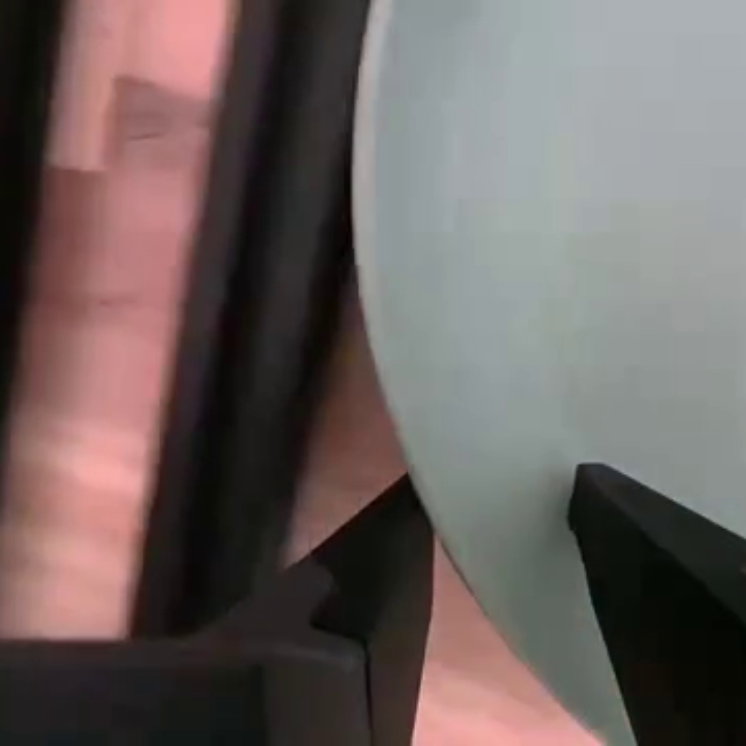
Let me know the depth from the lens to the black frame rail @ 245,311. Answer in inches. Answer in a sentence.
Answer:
From the viewpoint of this photo, the black frame rail @ 245,311 is 4.3 inches away.
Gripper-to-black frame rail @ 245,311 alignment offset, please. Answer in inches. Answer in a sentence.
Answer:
Aligning the claw with the black frame rail @ 245,311 in the gripper's frame takes 1.7 inches left and 1.1 inches up.
